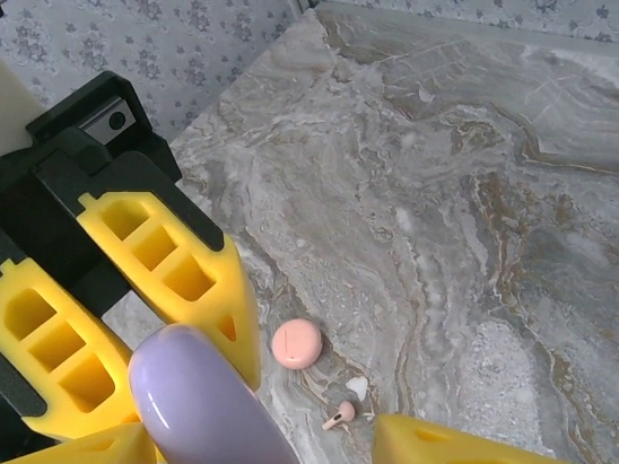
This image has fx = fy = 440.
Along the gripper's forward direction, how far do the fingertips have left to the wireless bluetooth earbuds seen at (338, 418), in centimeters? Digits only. 21.5
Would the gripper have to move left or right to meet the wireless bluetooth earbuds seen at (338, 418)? right
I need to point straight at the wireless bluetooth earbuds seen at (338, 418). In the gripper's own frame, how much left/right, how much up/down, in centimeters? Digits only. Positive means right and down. 6.7, 20.0
